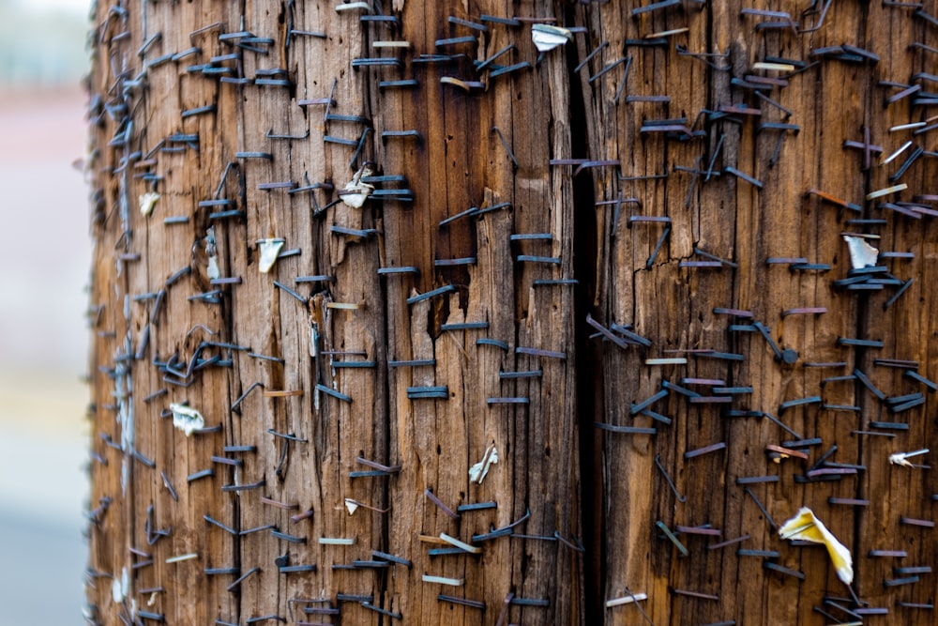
> Could you estimate how far the torn paper scrap at pixel (820, 536) is from the camera? Tell me briefly.
The range from the camera to the torn paper scrap at pixel (820, 536) is 0.31 m.
